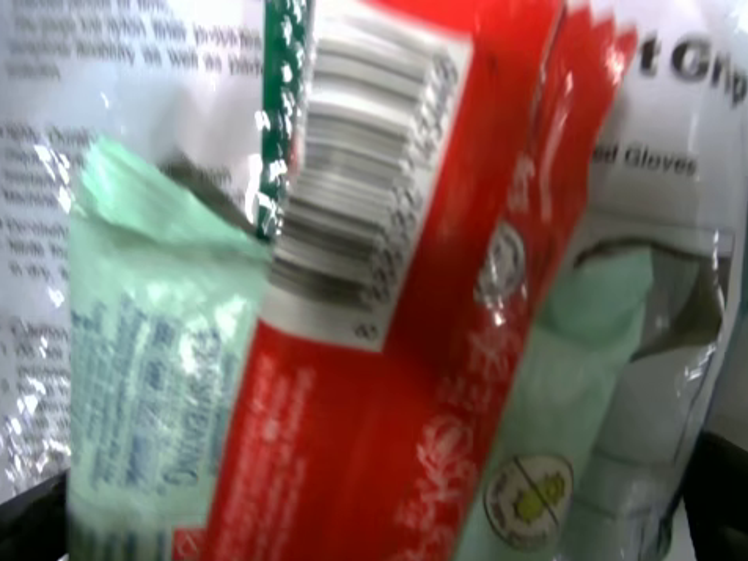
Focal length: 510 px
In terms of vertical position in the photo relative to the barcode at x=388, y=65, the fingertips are further down.
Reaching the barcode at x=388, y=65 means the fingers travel 2 millimetres to the left, 70 millimetres up and 19 millimetres back.
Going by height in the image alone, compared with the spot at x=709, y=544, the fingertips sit higher.
